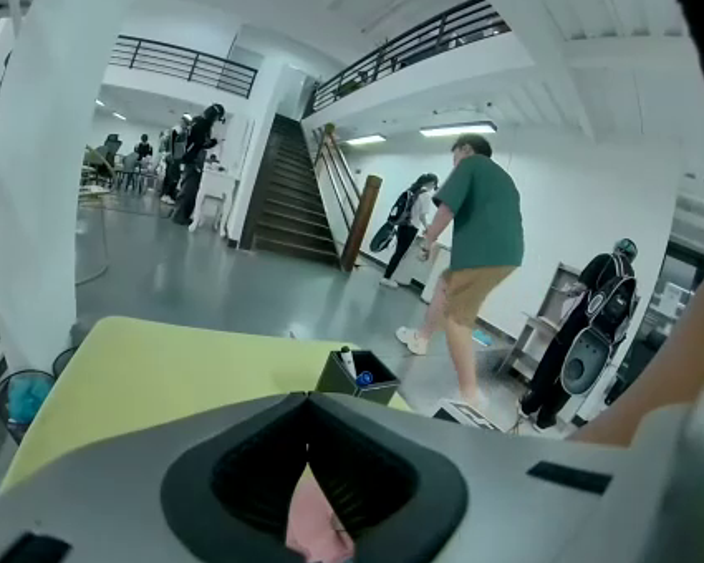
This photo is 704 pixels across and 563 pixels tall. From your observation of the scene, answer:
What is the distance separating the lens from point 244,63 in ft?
13.13

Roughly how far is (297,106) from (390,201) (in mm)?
3230

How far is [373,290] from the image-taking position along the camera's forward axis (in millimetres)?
2769

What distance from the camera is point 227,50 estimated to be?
3714 millimetres

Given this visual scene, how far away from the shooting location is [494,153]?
2.90m

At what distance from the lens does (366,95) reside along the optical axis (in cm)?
317.0

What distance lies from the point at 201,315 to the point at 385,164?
423.3 centimetres

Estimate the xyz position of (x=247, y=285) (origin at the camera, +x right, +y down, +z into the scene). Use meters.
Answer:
(-0.756, 0.035, 1.721)

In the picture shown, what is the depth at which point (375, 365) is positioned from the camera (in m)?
0.42

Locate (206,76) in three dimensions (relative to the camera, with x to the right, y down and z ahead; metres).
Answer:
(-2.877, -4.336, 3.740)

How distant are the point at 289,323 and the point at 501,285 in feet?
8.25

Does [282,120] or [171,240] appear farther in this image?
[282,120]

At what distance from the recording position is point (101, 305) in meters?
0.82

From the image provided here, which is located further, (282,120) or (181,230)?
(282,120)

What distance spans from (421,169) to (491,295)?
7.148ft

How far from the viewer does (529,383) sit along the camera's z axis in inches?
94.68

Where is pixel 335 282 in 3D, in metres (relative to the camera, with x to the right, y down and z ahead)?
(-0.165, 0.010, 2.542)

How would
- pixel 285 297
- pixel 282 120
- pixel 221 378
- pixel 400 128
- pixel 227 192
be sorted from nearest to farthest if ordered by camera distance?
1. pixel 221 378
2. pixel 285 297
3. pixel 227 192
4. pixel 400 128
5. pixel 282 120

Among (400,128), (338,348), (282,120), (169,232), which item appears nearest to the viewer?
(338,348)

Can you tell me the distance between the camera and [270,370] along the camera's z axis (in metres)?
0.44

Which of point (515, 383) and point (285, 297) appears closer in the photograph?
point (285, 297)

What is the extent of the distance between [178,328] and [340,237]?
3.25 metres

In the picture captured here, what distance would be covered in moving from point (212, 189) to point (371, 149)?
3407 millimetres
